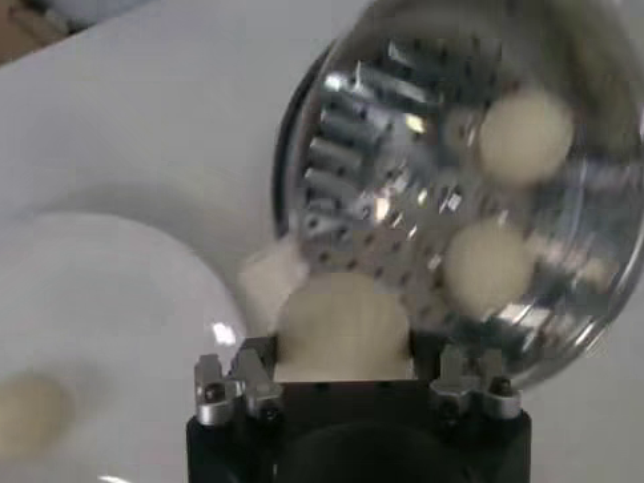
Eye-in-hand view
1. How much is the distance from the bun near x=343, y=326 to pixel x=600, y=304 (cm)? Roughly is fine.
I get 24 centimetres.
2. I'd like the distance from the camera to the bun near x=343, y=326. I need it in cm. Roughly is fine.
About 23 centimetres from the camera.
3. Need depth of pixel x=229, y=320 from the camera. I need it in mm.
About 466 millimetres.
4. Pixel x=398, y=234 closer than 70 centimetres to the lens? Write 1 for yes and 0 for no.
1
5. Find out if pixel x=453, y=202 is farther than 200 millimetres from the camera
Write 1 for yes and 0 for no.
1
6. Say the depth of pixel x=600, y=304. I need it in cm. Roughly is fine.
Close to 34 centimetres.
